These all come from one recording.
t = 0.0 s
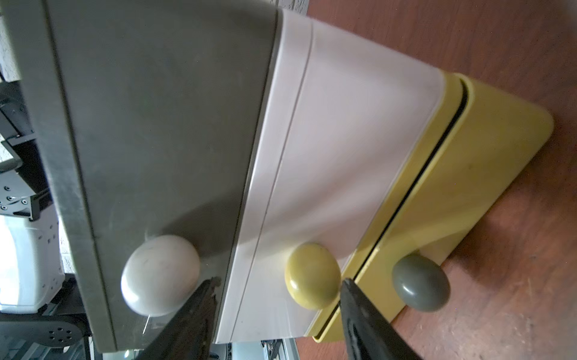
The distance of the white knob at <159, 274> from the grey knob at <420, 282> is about 0.127 metres.
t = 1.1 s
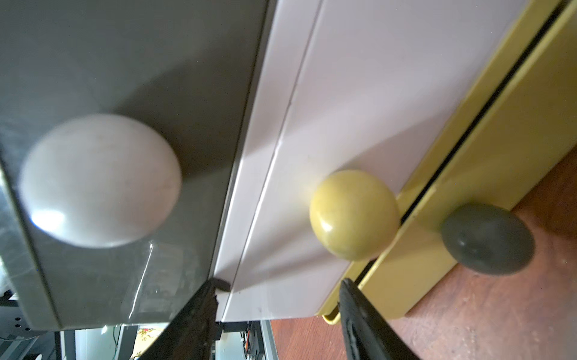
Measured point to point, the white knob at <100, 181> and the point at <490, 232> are 0.141 metres apart.
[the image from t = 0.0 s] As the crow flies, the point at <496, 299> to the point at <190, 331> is 0.154 metres.
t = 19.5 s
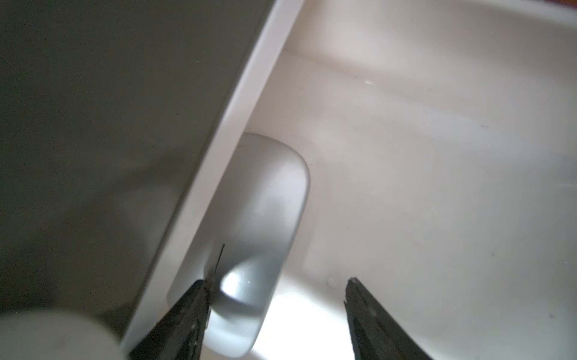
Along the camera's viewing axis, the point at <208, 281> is 0.101 metres out.
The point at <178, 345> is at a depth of 0.069 metres.
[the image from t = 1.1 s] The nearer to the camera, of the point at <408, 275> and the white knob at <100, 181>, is the white knob at <100, 181>.
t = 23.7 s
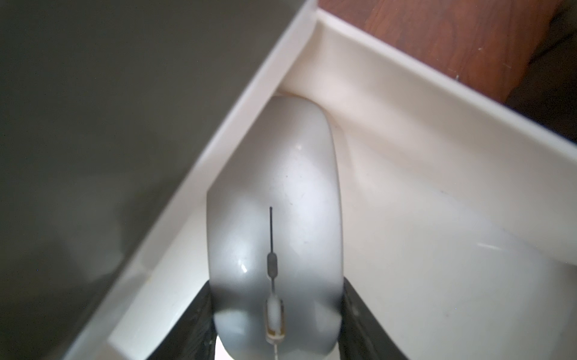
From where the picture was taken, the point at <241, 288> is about 0.071 metres away.
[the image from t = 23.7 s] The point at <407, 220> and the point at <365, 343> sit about 0.090 metres from each other.
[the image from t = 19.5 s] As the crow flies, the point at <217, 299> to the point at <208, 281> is 0.013 metres.
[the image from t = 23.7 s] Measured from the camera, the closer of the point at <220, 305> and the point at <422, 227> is the point at <220, 305>.
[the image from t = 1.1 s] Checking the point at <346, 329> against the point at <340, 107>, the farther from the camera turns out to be the point at <346, 329>.
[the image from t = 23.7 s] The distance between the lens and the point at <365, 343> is 0.063 metres.
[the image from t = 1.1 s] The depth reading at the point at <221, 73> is 0.052 metres.
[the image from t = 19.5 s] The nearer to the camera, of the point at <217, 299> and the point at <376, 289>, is the point at <217, 299>.
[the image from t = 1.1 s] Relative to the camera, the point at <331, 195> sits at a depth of 0.067 metres.
